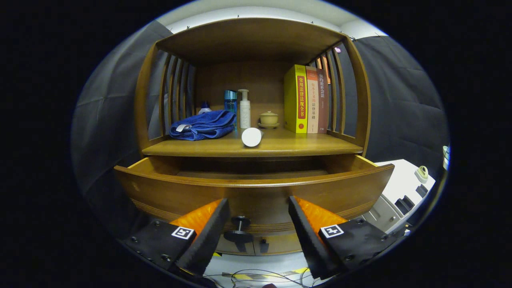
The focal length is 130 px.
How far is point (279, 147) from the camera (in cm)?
24.4
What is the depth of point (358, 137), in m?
0.24
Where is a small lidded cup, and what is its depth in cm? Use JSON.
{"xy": [269, 118], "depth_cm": 47.2}
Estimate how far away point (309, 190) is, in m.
0.14
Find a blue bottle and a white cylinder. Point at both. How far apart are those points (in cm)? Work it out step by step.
Blue bottle: pixel (230, 101), depth: about 45.8 cm
White cylinder: pixel (252, 137), depth: about 23.1 cm
Offset across the image: about 21.0 cm
Depth offset = 45.8 - 23.1 = 22.7 cm
Straight-line distance = sqrt(offset across the image^2 + depth offset^2) = sqrt(21.0^2 + 22.7^2) = 30.9 cm
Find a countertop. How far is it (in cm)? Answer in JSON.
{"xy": [280, 149], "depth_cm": 23.4}
